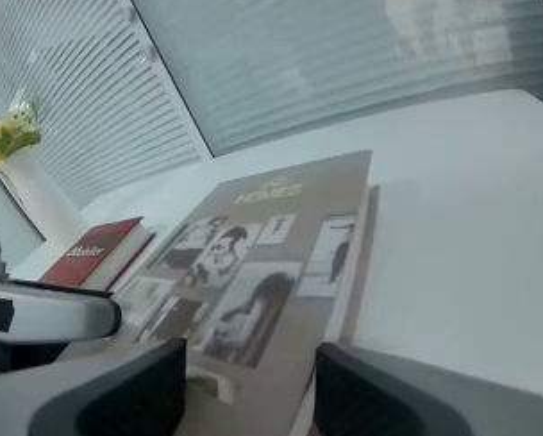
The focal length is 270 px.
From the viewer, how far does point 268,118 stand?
1.733 ft

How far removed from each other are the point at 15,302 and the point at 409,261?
0.247 m

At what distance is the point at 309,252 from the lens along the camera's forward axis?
0.407 ft

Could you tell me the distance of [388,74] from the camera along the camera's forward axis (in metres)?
0.405

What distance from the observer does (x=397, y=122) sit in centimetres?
37.8

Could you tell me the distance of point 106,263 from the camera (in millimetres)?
307

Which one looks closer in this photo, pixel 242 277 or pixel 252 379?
pixel 252 379

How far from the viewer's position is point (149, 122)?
2.064ft

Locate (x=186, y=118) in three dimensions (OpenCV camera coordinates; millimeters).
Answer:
(-191, -227, 572)

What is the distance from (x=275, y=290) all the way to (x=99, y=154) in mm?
915

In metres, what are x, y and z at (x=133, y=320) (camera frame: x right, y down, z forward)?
(-0.078, 0.059, 0.136)

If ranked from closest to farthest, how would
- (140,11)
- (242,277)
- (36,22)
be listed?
1. (242,277)
2. (140,11)
3. (36,22)

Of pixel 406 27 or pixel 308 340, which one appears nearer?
pixel 308 340

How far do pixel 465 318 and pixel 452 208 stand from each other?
0.104 m

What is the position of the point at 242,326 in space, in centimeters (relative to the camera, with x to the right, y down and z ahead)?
(-1.2, 4.6, 10.9)

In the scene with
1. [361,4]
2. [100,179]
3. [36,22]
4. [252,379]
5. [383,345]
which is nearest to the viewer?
[252,379]

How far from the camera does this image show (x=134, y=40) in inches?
19.46

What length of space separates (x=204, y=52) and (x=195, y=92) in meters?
0.089

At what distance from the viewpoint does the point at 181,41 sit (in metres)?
0.475

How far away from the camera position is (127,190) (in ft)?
2.404

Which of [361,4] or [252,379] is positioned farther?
[361,4]

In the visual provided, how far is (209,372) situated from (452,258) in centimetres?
17.1

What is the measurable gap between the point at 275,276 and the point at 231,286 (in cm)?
2.2
